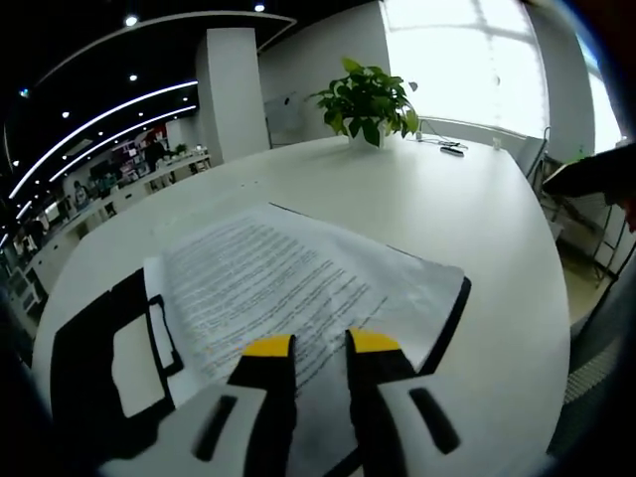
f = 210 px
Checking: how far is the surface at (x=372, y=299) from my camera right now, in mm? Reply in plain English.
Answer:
The estimated depth of the surface at (x=372, y=299) from the camera is 136mm.
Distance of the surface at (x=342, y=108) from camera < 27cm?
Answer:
No.
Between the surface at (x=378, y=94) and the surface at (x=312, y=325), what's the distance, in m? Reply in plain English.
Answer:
The segment joining the surface at (x=378, y=94) and the surface at (x=312, y=325) has a length of 0.708m.
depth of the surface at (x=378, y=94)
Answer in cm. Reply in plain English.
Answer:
The range from the camera to the surface at (x=378, y=94) is 55.3cm.
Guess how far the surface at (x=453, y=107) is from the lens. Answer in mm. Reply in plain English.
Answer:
Looking through the camera, the surface at (x=453, y=107) is about 1487mm away.
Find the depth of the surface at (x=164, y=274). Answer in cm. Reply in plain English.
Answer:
Looking through the camera, the surface at (x=164, y=274) is about 18.5cm away.
